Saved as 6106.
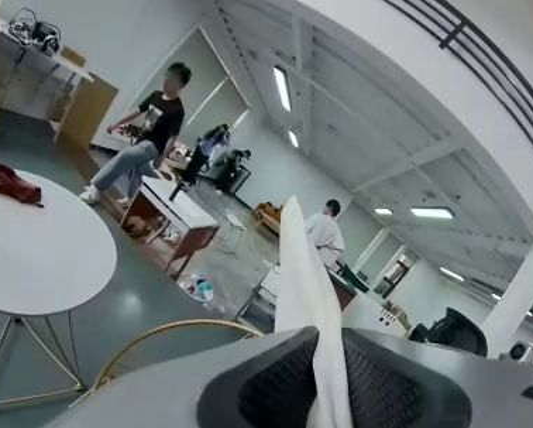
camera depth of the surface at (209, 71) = 4.0 m
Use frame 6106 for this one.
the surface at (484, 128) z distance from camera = 1.0 m
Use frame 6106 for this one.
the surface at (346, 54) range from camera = 1.9 m
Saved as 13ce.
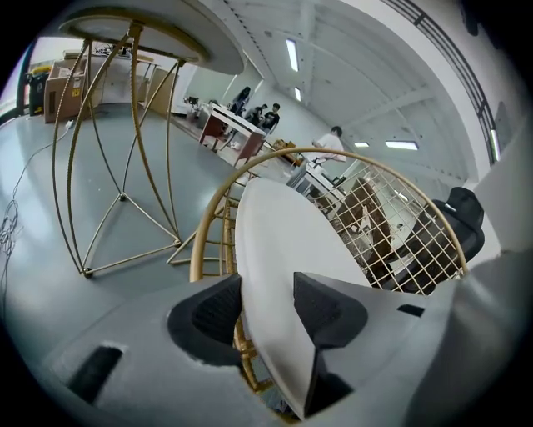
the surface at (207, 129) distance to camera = 1.2 m
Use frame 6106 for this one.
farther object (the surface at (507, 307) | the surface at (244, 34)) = The surface at (244, 34)
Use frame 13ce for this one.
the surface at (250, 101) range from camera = 4.6 m
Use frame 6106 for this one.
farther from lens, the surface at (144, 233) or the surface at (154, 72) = The surface at (154, 72)
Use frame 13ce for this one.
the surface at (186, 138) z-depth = 1.2 m
